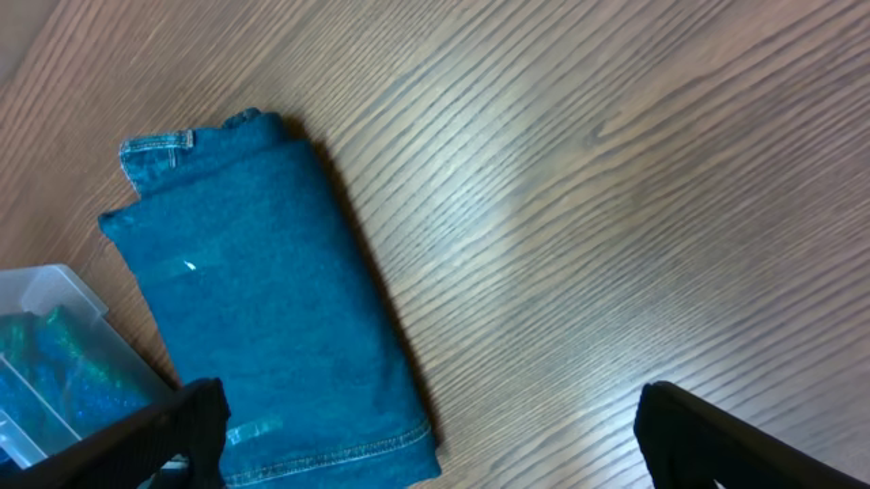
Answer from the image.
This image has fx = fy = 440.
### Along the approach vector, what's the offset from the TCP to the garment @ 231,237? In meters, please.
0.21 m.

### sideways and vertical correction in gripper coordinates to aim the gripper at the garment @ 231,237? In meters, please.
Left by 0.14 m; down by 0.05 m.

